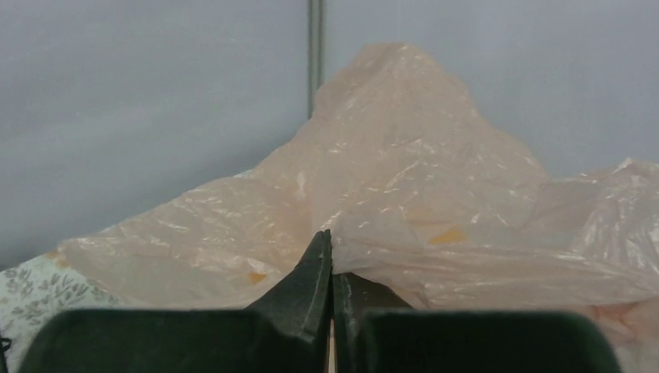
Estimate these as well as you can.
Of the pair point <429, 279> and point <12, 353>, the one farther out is point <12, 353>.
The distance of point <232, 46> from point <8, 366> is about 62.5 cm.
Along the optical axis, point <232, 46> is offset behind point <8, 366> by 23.3 cm.
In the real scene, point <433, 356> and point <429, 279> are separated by 7.9 cm, point to point.
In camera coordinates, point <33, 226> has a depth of 72.0 cm.
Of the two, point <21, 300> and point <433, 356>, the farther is point <21, 300>.
